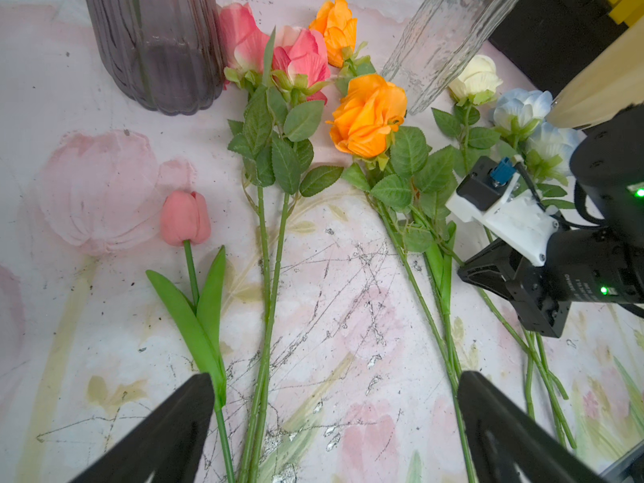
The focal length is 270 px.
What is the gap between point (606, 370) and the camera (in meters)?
0.361

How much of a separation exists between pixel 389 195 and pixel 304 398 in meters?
0.197

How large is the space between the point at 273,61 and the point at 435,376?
13.92 inches

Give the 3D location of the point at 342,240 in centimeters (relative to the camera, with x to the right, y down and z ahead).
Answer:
(2.3, -0.2, 29.3)

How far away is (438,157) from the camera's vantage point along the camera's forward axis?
0.869 feet

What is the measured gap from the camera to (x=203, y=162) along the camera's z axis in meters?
0.268

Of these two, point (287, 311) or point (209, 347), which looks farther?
point (287, 311)

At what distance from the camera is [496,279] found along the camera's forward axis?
0.292 meters

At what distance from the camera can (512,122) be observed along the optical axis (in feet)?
1.238

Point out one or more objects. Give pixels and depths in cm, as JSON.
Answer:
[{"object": "pink stems", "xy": [265, 292], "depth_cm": 25.2}]

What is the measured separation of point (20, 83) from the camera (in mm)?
238

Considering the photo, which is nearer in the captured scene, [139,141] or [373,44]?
[139,141]

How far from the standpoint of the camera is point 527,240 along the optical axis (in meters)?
0.222

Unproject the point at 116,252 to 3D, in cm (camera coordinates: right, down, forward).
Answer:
(-16.7, 0.8, 22.9)

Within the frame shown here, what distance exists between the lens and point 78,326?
21.1cm

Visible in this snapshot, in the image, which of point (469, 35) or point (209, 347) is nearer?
point (209, 347)

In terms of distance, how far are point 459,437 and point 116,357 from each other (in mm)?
320

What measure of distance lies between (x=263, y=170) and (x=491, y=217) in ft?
0.696
